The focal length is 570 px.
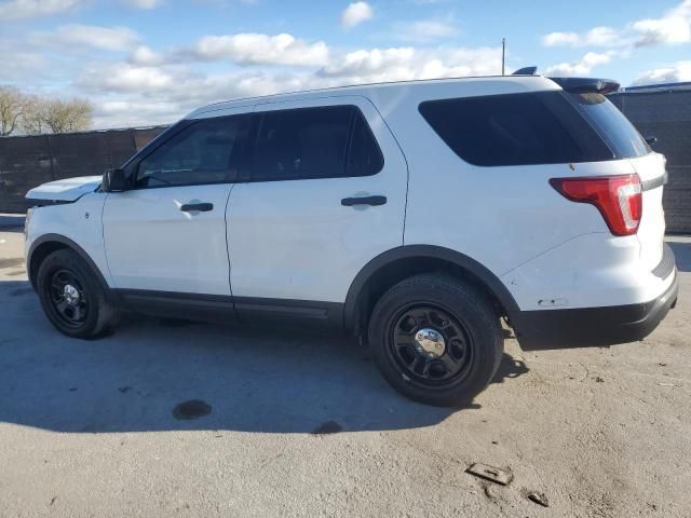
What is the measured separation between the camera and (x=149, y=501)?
9.13 ft

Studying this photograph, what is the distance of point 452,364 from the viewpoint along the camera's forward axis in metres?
3.51

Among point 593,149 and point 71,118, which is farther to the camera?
point 71,118

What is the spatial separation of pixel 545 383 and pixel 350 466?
1597 millimetres

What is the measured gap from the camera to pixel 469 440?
3.20 meters

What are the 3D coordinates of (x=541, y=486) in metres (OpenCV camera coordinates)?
(0.95, 1.10, 2.77)

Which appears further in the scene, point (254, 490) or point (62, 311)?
point (62, 311)

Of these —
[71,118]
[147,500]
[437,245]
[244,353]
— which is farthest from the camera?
[71,118]

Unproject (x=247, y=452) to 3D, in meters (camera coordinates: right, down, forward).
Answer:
(-0.54, 1.07, 3.17)

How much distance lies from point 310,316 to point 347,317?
0.27m

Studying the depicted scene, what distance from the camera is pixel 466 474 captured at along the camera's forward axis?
2895mm

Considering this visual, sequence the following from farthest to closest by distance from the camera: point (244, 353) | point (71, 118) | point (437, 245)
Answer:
point (71, 118) > point (244, 353) > point (437, 245)

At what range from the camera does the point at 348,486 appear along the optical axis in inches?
112

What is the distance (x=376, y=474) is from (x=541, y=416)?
1.15 meters

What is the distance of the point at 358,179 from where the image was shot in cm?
359

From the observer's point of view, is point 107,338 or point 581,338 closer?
point 581,338

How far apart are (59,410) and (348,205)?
2312mm

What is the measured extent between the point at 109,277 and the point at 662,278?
4.00 meters

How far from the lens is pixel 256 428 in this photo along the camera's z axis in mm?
3432

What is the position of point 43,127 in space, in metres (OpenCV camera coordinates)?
(-20.30, -8.82, 38.56)

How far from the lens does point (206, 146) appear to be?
4.23m

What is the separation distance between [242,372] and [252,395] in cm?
39

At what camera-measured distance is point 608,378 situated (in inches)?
154
